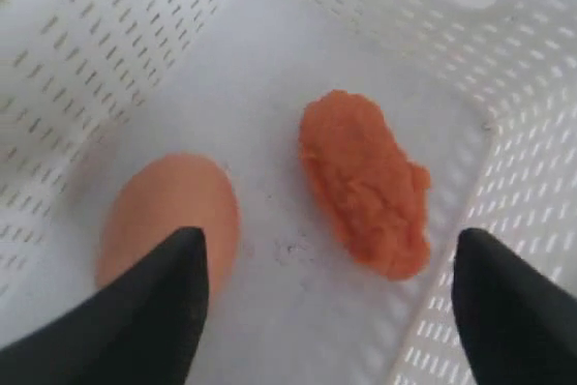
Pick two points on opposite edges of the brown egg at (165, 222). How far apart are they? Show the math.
Physical size ≈ 4.3 cm
Opposite edges: (109, 216), (239, 231)
Size in the image = sqrt((239 - 109)^2 + (231 - 216)^2) = 131 px
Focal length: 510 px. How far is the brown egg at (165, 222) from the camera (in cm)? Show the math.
Distance from the camera = focal length * physical size / size in the image = 510 * 4.3 / 131 = 16.7 cm
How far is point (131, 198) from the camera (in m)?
0.17
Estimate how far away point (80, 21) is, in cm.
13.3
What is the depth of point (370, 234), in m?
0.17
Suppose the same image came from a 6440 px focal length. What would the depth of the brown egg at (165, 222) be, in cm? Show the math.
Distance from the camera = focal length * physical size / size in the image = 6440 * 4.3 / 131 = 211.4 cm
